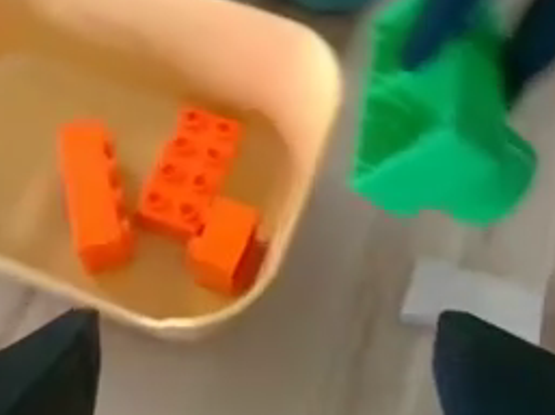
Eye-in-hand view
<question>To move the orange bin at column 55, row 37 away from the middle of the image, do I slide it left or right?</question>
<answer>left</answer>
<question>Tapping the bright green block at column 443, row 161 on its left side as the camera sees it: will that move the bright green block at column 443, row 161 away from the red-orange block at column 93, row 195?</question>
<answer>yes</answer>
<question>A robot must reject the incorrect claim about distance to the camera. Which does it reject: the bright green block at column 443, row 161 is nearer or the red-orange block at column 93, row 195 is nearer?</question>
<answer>the red-orange block is nearer</answer>
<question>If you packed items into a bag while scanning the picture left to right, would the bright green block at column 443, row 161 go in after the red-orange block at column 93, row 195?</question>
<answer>yes</answer>
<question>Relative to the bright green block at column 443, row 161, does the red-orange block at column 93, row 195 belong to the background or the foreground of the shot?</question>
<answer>the background</answer>
